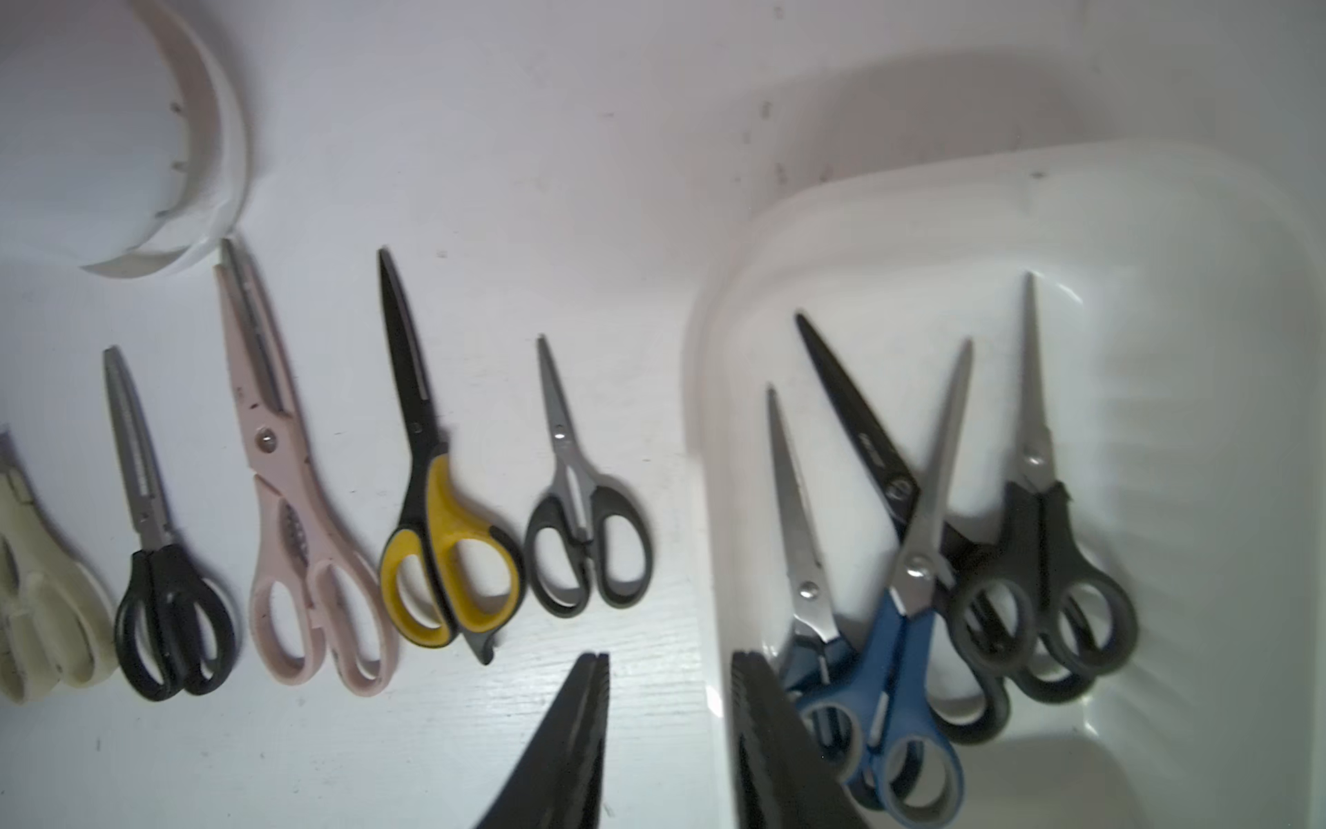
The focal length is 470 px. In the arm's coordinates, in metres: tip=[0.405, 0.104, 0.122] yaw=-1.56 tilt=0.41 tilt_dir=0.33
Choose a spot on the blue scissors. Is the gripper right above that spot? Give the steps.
Blue scissors: at (881, 686)
Spot straight below the gripper: (696, 515)
Error right in the picture: about 0.073 m
Error up in the picture: about -0.054 m
Picture right, in the arm's axes = (cos(yaw), sin(yaw)) = (cos(-1.56), sin(-1.56)) = (0.011, -1.000)
Picture up, in the arm's axes = (-sin(yaw), cos(yaw)) = (1.000, 0.011)
Move = error right * picture right + error up * picture up = 0.073 * (0.011, -1.000) + (-0.054) * (1.000, 0.011) = (-0.053, -0.074) m
New position = tip + move = (0.405, 0.104) + (-0.053, -0.074) = (0.352, 0.030) m
Distance to move = sqrt((-0.053)^2 + (-0.074)^2) = 0.091 m
Lined up (within 0.02 m)? 0.091 >= 0.02, so no
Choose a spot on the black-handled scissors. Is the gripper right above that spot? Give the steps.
Black-handled scissors: at (168, 594)
Spot straight below the gripper: (696, 515)
Error right in the picture: about -0.269 m
Error up in the picture: about -0.048 m
Picture right, in the arm's axes = (cos(yaw), sin(yaw)) = (cos(-1.56), sin(-1.56)) = (0.011, -1.000)
Picture up, in the arm's axes = (-sin(yaw), cos(yaw)) = (1.000, 0.011)
Move = error right * picture right + error up * picture up = -0.269 * (0.011, -1.000) + (-0.048) * (1.000, 0.011) = (-0.051, 0.268) m
New position = tip + move = (0.405, 0.104) + (-0.051, 0.268) = (0.354, 0.372) m
Distance to move = sqrt((-0.051)^2 + 0.268^2) = 0.273 m
Lined up (within 0.02 m)? 0.273 >= 0.02, so no
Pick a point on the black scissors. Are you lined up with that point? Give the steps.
Black scissors: at (1038, 565)
Spot straight below the gripper: (696, 515)
Error right in the picture: about 0.128 m
Error up in the picture: about -0.008 m
Picture right, in the arm's axes = (cos(yaw), sin(yaw)) = (cos(-1.56), sin(-1.56)) = (0.011, -1.000)
Picture up, in the arm's axes = (-sin(yaw), cos(yaw)) = (1.000, 0.011)
Move = error right * picture right + error up * picture up = 0.128 * (0.011, -1.000) + (-0.008) * (1.000, 0.011) = (-0.007, -0.128) m
New position = tip + move = (0.405, 0.104) + (-0.007, -0.128) = (0.398, -0.024) m
Distance to move = sqrt((-0.007)^2 + (-0.128)^2) = 0.128 m
Lined up (within 0.02 m)? 0.128 >= 0.02, so no
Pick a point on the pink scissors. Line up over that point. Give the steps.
Pink scissors: at (306, 548)
Spot straight below the gripper: (696, 515)
Error right in the picture: about -0.194 m
Error up in the picture: about -0.024 m
Picture right, in the arm's axes = (cos(yaw), sin(yaw)) = (cos(-1.56), sin(-1.56)) = (0.011, -1.000)
Picture up, in the arm's axes = (-sin(yaw), cos(yaw)) = (1.000, 0.011)
Move = error right * picture right + error up * picture up = -0.194 * (0.011, -1.000) + (-0.024) * (1.000, 0.011) = (-0.026, 0.194) m
New position = tip + move = (0.405, 0.104) + (-0.026, 0.194) = (0.379, 0.298) m
Distance to move = sqrt((-0.026)^2 + 0.194^2) = 0.196 m
Lined up before the move (within 0.02 m)? 0.196 >= 0.02, so no
